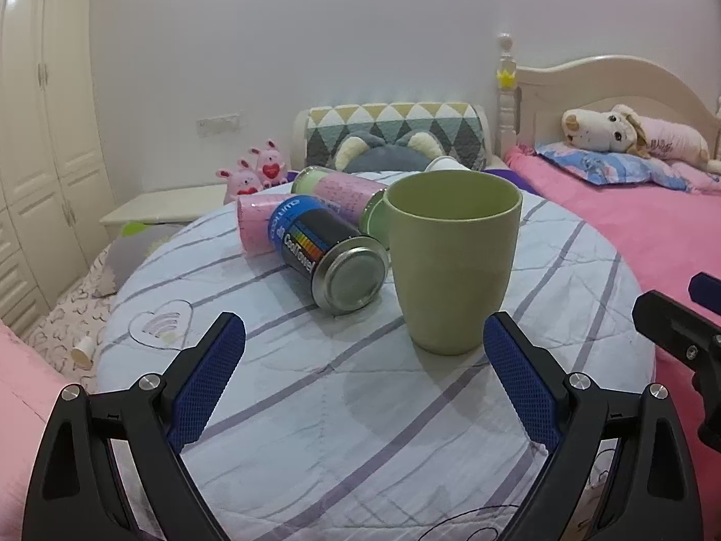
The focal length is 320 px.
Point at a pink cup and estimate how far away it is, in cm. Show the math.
Position in the image: (255, 210)
Edge pixels: (264, 194), (268, 251)
Span in pixels = sqrt((268 - 264)^2 + (251 - 194)^2) = 57 px
Real span ≈ 5.6 cm
Depth = focal length * real span / span in pixels = 320 * 5.6 / 57 = 31.4 cm
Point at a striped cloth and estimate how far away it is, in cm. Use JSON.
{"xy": [344, 440], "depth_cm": 13.4}
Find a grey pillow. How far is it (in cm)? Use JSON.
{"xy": [127, 253], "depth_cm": 96.8}
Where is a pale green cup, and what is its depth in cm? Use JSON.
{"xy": [453, 224], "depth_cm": 13.8}
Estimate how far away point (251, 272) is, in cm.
28.8
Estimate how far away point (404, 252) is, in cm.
16.0
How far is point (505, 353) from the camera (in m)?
0.09
